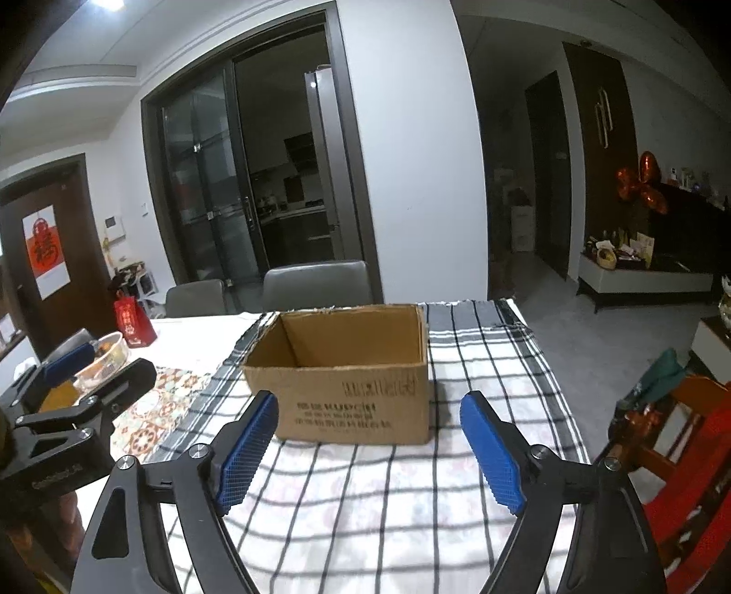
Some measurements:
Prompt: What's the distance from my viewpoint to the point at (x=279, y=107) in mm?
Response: 3011 millimeters

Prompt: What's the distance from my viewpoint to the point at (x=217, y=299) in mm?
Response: 911 millimeters

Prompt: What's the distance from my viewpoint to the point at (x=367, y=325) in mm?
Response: 440 millimeters

